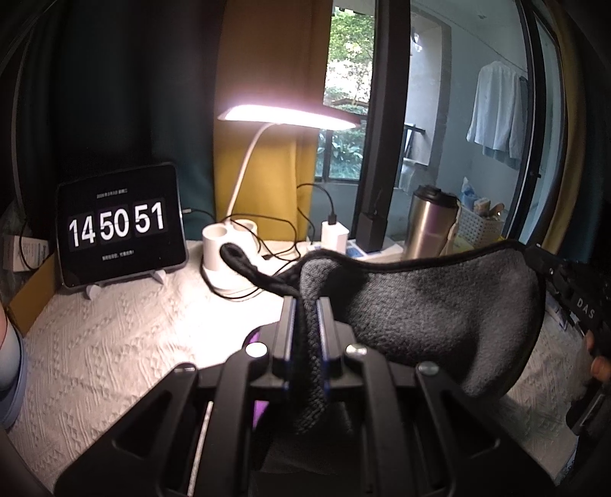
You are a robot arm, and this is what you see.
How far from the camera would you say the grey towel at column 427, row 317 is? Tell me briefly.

Roughly 14.7 centimeters.

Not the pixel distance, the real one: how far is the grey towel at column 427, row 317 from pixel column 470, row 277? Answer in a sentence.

The distance is about 7.1 centimeters.

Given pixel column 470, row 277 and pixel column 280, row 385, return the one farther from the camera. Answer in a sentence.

Pixel column 470, row 277 is more distant.

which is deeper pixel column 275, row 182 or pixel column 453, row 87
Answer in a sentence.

Pixel column 453, row 87 lies farther out.

